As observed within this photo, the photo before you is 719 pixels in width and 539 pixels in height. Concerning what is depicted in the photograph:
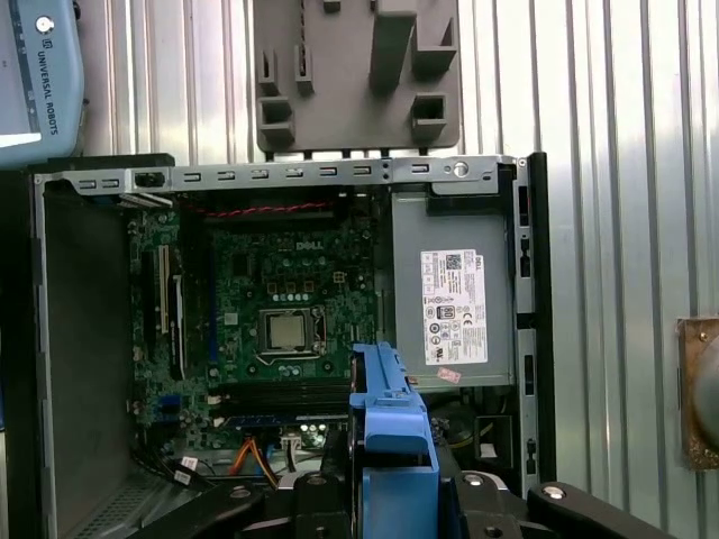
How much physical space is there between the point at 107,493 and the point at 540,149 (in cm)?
52.7

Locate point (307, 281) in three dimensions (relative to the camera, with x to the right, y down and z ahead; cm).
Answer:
(-5.0, 0.5, 43.5)

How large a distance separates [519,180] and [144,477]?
0.430 metres

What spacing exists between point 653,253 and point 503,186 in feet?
0.884

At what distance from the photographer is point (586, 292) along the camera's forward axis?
1.506 ft

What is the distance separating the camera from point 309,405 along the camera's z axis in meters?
0.435

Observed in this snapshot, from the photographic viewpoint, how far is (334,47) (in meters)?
0.450

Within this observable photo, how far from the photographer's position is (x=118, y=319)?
42.0cm

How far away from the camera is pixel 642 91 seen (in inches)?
18.10

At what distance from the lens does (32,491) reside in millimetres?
287

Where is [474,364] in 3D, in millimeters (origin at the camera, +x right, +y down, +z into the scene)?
(79, 60, 303)

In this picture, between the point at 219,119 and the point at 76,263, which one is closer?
the point at 76,263

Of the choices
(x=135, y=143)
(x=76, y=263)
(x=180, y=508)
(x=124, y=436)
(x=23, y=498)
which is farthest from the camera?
(x=135, y=143)

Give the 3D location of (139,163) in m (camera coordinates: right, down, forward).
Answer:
(-0.154, -0.079, 0.312)

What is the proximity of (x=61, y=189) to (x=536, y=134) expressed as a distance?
0.429 meters

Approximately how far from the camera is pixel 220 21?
0.456 meters

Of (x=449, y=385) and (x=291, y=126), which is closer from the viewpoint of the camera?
(x=449, y=385)

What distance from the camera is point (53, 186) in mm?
299

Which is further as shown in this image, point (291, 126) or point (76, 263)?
point (291, 126)

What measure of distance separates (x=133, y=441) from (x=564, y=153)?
52.0 centimetres

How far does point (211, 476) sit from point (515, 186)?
0.346 m

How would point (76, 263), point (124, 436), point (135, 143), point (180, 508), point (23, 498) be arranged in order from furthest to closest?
point (135, 143) → point (124, 436) → point (76, 263) → point (23, 498) → point (180, 508)

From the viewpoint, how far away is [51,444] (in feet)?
0.961
